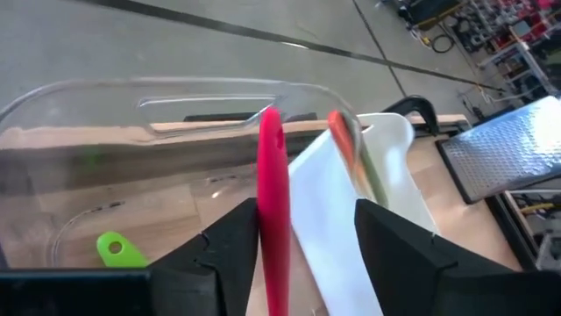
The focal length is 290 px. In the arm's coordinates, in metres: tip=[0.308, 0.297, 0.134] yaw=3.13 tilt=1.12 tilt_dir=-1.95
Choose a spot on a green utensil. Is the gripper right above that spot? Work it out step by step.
Green utensil: pixel (115, 248)
Spot straight below the gripper: (195, 277)
Offset right in the picture ≈ -0.051 m
Offset up in the picture ≈ 0.006 m
Picture right, in the arm's axes = (cos(yaw), sin(yaw)) = (cos(3.13), sin(3.13)) = (-1.000, 0.012)
Picture up, in the arm's axes = (-sin(yaw), cos(yaw)) = (-0.012, -1.000)
Move = offset right * picture right + offset up * picture up = -0.051 * (-1.000, 0.012) + 0.006 * (-0.012, -1.000) = (0.051, -0.007) m
Goal = tip + move = (0.308, 0.297) + (0.051, -0.007) = (0.359, 0.290) m
Length of the move = sqrt(0.051^2 + (-0.007)^2) = 0.051 m
Lined up (within 0.02 m)? 0.051 >= 0.02, so no
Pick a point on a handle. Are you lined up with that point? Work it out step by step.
Handle: pixel (273, 193)
Spot straight below the gripper: (195, 277)
Offset right in the picture ≈ -0.021 m, ignoring height (the point only appears right of the landing spot because of the viewpoint)
Offset up in the picture ≈ -0.002 m
Picture right, in the arm's axes = (cos(yaw), sin(yaw)) = (cos(3.13), sin(3.13)) = (-1.000, 0.012)
Picture up, in the arm's axes = (-sin(yaw), cos(yaw)) = (-0.012, -1.000)
Move = offset right * picture right + offset up * picture up = -0.021 * (-1.000, 0.012) + (-0.002) * (-0.012, -1.000) = (0.021, 0.002) m
Goal = tip + move = (0.308, 0.297) + (0.021, 0.002) = (0.329, 0.299) m
Length of the move = sqrt(0.021^2 + 0.002^2) = 0.021 m
Lined up (within 0.02 m)? 0.021 >= 0.02, so no
